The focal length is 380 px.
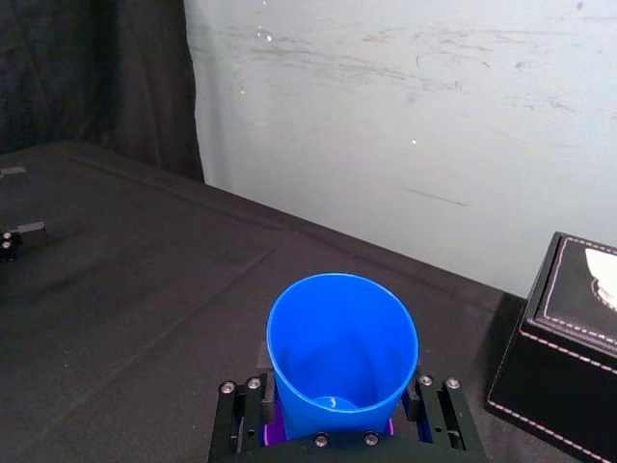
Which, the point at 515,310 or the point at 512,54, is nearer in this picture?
the point at 515,310

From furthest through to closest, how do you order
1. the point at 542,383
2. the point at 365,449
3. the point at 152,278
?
the point at 152,278 → the point at 542,383 → the point at 365,449

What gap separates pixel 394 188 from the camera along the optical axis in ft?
2.312

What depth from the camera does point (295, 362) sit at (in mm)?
184

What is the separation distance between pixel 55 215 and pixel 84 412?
0.339 m

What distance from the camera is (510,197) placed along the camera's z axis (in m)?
0.588

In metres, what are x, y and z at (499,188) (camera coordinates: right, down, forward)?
(0.294, -0.077, 0.592)

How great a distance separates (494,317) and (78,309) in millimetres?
401

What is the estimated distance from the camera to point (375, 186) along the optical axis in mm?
727

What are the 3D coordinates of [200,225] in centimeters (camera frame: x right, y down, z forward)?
(-14.7, -1.6, 49.6)

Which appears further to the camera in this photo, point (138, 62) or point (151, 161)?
point (151, 161)

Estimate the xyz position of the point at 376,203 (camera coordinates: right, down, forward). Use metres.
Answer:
(0.125, -0.068, 0.745)

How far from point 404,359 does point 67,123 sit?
0.827 m

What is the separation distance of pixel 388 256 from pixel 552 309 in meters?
0.215

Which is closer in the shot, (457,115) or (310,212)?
(457,115)

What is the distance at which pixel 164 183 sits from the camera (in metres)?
0.602

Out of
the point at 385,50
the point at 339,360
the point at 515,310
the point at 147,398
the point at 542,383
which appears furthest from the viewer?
the point at 385,50

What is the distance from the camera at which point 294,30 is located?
2.227 ft

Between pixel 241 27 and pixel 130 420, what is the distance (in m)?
0.718

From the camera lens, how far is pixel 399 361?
16.2 centimetres

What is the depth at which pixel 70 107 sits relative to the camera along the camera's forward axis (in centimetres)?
72.8

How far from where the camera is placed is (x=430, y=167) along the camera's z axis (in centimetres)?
64.4

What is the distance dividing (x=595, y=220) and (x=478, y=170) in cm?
17.3
